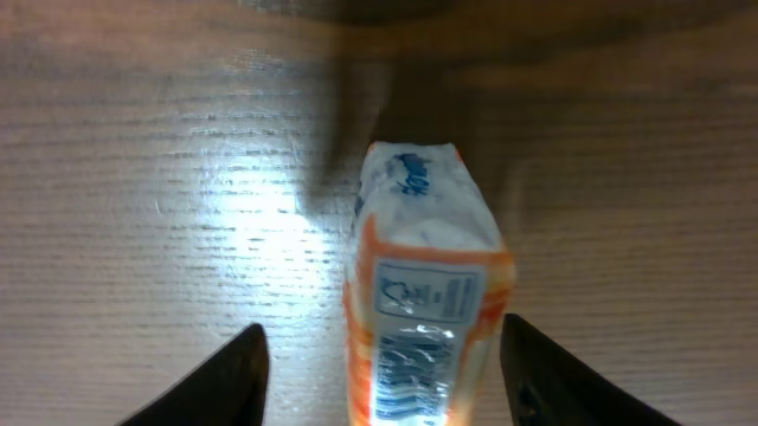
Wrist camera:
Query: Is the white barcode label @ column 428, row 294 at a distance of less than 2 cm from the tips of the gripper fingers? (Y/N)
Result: N
